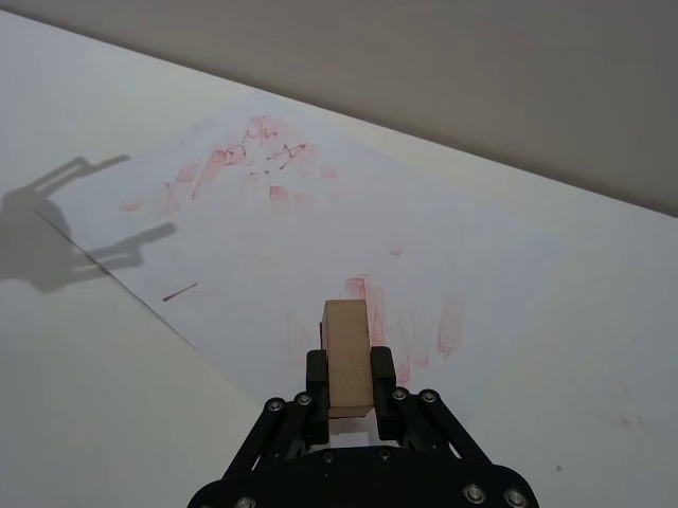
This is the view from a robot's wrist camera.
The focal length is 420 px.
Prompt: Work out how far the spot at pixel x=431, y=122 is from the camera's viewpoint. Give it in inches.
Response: 14.1 inches

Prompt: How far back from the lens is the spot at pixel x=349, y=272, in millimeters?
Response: 255 millimeters

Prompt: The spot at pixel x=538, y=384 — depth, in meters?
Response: 0.223 meters

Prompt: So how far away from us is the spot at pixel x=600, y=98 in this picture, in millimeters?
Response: 301 millimeters

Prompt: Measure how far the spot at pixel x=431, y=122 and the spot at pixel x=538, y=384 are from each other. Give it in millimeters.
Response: 230 millimeters

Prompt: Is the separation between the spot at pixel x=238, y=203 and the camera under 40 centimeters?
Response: Yep

